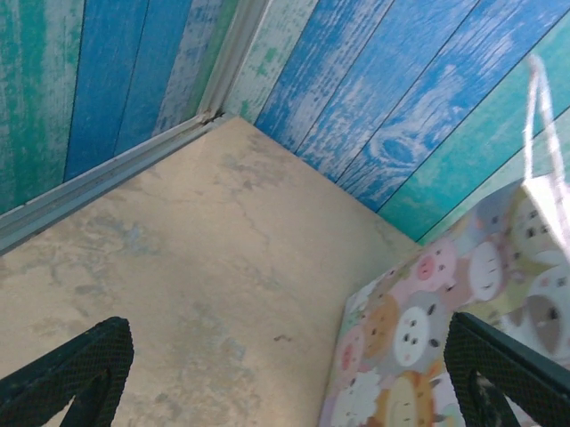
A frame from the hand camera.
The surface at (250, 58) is 9.4 centimeters above the table.
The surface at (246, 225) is 0.0 centimeters above the table.
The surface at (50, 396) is 24.4 centimeters above the table.
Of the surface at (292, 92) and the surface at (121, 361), the surface at (292, 92) is lower.
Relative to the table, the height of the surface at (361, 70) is 18.2 centimeters.
